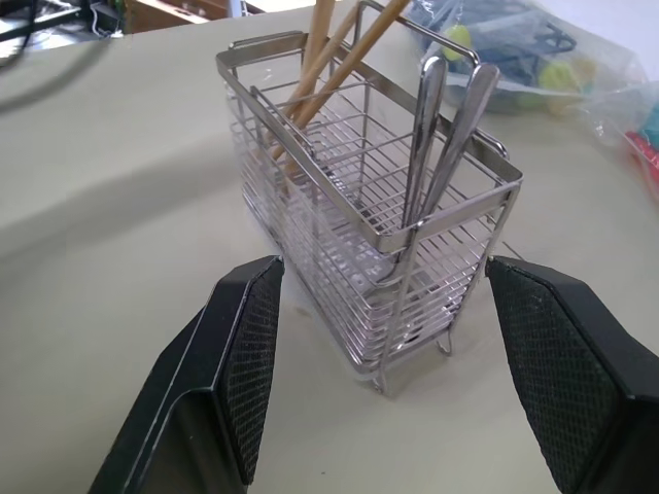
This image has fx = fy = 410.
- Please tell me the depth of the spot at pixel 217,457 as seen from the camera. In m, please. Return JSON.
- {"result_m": 0.064}
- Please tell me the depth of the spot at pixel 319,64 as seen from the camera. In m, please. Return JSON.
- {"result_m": 0.296}
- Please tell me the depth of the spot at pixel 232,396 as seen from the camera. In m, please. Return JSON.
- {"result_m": 0.062}
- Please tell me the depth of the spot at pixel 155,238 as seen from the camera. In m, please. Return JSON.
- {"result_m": 0.354}
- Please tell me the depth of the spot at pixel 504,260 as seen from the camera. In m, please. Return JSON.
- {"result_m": 0.096}
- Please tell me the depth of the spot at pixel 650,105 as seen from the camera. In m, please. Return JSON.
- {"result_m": 0.444}
